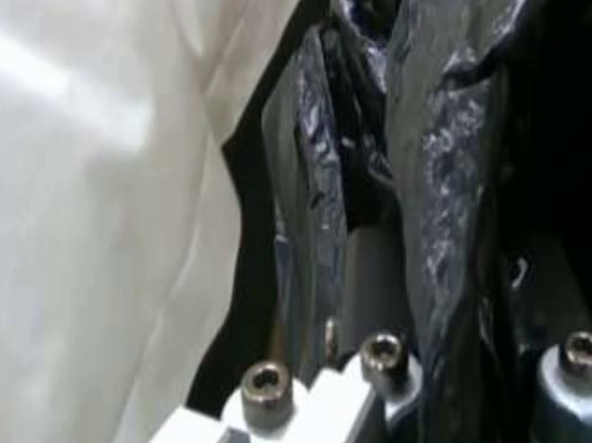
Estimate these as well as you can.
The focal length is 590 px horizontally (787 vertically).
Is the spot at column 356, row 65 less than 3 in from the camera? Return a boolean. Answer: False
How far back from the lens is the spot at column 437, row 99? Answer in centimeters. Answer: 9.3 cm.
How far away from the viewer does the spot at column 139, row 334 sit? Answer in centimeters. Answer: 25.7 cm.
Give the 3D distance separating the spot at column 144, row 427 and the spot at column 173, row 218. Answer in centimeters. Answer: 6.9 cm.
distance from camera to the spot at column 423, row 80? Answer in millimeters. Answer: 100 mm.
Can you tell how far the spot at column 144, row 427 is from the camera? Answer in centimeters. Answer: 26.7 cm.
